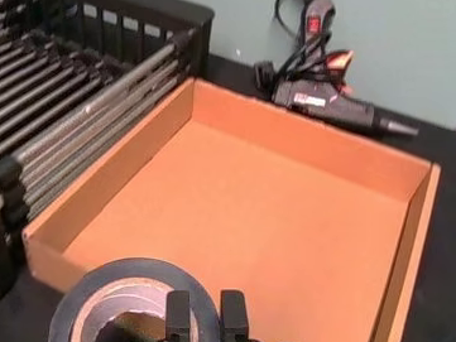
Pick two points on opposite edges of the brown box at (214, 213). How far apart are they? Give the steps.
True span ≈ 20.1 cm
Edge pixels: (96, 163), (410, 296)
Apparent span = sqrt((410 - 96)^2 + (296 - 163)^2) = 341 px
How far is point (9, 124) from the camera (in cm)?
39.4
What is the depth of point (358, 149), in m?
0.37
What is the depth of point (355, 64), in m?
0.46
